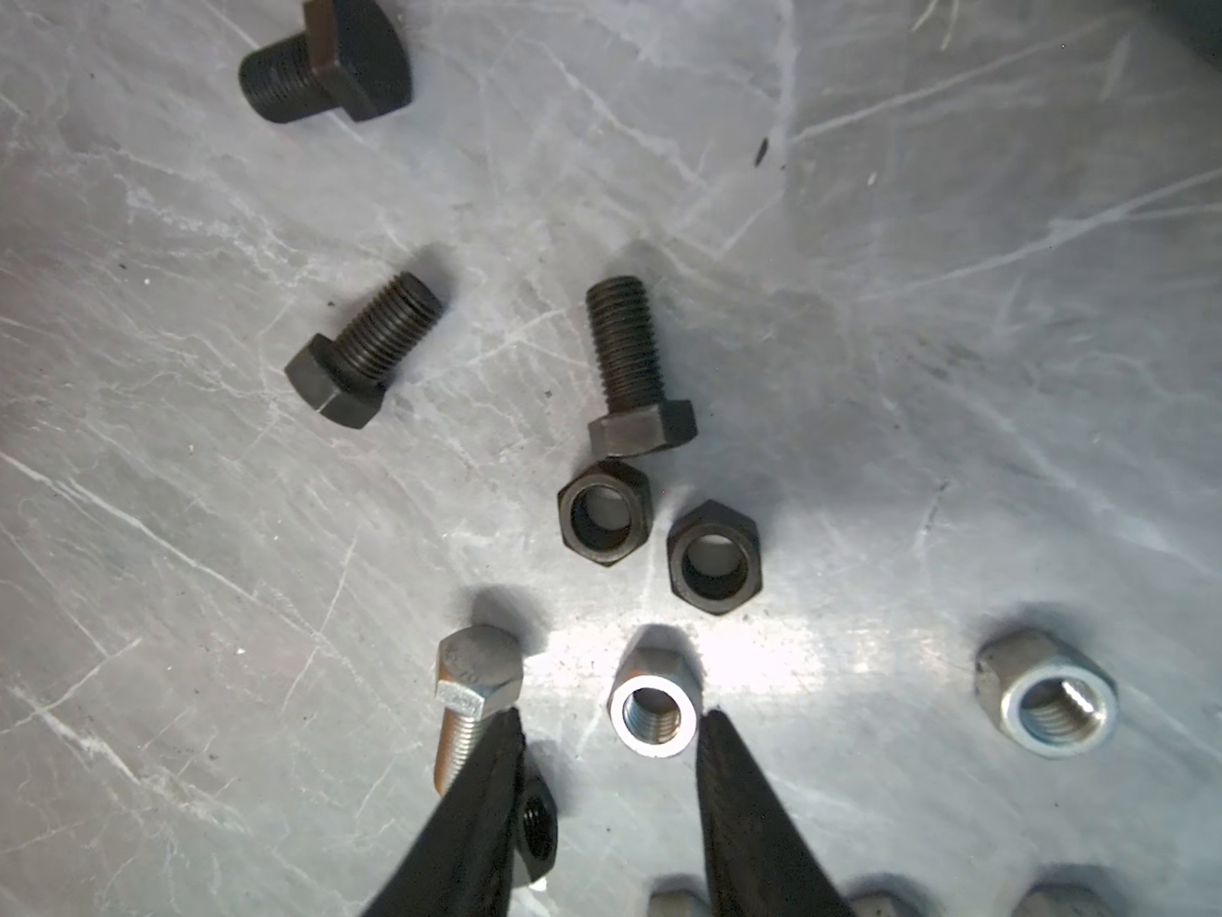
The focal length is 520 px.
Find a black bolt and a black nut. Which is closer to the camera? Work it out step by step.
Black bolt: pixel (648, 425), depth ≈ 11.6 cm
Black nut: pixel (597, 542), depth ≈ 13.8 cm
Comparison: 11.6 < 13.8
Closer to the camera: black bolt
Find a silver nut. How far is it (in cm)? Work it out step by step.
Location: (1045, 692)
Edge pixels: (1011, 738), (1076, 651)
Apparent size = √((1076 - 1011)² + (738 - 651)²) = 109 px
Actual size ≈ 2.4 cm
Depth = focal length · actual size / apparent size = 520 · 2.4 / 109 = 11.4 cm
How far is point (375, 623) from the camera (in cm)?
17.1
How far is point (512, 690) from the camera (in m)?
0.15
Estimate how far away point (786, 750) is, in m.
0.15
